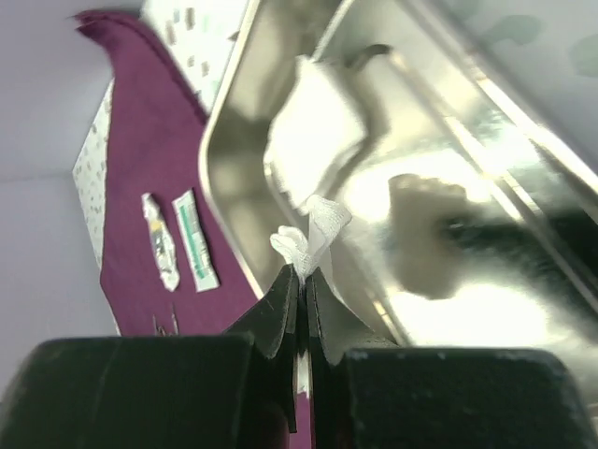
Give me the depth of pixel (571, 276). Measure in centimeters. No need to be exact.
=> about 13 centimeters
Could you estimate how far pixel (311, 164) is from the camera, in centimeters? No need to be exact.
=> about 19 centimeters
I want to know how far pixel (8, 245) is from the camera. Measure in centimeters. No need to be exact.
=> about 73 centimeters
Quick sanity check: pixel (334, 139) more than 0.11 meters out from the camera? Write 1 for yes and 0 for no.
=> 1
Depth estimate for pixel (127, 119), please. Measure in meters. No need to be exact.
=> about 0.42 meters
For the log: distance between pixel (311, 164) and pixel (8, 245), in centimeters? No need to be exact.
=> about 81 centimeters
